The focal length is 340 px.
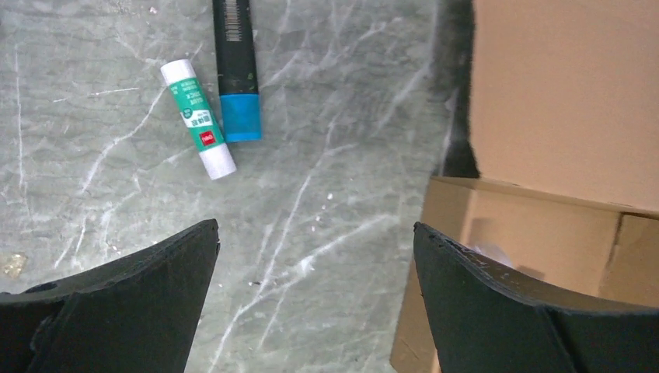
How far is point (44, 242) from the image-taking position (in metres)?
0.23

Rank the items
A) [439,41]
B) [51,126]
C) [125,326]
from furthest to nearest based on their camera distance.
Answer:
[439,41] > [51,126] > [125,326]

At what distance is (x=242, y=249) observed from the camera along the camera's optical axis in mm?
265

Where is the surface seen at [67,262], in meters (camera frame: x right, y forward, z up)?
(-0.183, 0.232, -0.052)

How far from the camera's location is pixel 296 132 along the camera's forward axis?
26.2 centimetres

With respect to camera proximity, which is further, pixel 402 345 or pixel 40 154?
pixel 402 345

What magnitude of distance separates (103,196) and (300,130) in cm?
14.8

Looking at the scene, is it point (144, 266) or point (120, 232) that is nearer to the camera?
point (144, 266)

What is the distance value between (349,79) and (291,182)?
0.307 ft

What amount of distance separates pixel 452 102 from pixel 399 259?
0.15m

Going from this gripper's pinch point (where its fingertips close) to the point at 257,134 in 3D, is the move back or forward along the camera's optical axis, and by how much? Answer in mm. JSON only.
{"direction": "forward", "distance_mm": 91}

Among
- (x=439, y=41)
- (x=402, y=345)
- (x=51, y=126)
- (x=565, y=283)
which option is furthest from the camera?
(x=565, y=283)

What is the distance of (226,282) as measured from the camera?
265mm

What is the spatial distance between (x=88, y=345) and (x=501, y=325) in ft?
0.29

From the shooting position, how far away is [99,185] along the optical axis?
0.23 metres

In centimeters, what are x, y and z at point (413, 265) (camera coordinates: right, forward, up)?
(7.9, 31.0, -7.1)

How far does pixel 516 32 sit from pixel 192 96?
0.25 m

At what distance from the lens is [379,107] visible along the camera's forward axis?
27.7 centimetres

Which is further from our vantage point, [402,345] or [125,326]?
[402,345]

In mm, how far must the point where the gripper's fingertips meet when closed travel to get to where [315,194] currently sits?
126

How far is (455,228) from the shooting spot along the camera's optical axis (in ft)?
0.83

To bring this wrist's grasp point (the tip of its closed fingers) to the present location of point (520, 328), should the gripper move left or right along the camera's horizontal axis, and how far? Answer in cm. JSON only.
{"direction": "right", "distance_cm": 4.4}

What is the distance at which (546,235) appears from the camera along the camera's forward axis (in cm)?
34.7

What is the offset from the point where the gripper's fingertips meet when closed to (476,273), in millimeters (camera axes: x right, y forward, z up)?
(45, -61, -5)

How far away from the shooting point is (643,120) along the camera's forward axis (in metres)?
0.30

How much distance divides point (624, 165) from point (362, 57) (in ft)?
0.82

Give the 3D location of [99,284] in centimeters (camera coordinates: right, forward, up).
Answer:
(-5.4, 7.8, -2.3)
